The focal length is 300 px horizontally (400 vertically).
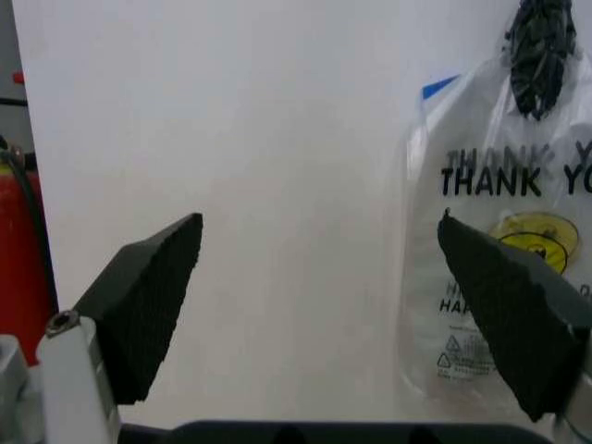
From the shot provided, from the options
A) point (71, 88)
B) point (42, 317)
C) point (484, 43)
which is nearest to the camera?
point (484, 43)

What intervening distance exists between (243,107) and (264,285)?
0.723ft

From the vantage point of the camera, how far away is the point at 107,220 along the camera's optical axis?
1.724ft

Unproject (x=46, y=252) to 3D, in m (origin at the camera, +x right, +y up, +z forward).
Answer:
(-0.472, -0.040, 0.562)

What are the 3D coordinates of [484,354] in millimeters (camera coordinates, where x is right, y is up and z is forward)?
(272, -142, 430)

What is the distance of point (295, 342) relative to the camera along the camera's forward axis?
1.718ft

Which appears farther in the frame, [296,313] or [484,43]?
[296,313]

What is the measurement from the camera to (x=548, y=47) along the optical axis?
37.7cm

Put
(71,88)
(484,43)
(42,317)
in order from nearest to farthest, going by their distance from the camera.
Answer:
(484,43) < (71,88) < (42,317)

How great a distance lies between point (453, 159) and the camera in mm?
414

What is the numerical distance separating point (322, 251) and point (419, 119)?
205mm

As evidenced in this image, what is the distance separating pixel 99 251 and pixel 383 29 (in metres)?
0.550

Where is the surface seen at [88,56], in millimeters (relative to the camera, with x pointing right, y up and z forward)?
(-334, 202, 479)

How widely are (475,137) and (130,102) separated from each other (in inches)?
20.59

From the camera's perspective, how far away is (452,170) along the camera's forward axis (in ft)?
1.369

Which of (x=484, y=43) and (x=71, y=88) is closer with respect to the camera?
(x=484, y=43)

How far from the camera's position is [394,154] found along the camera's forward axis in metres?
0.452

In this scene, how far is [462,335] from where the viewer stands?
0.438 metres

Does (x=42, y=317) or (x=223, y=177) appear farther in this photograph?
(x=42, y=317)

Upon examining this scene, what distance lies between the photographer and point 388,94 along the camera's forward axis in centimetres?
43.9

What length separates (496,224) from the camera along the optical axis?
0.419 meters

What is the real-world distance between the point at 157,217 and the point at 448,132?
0.465 meters

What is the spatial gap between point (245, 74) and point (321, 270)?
0.855 ft
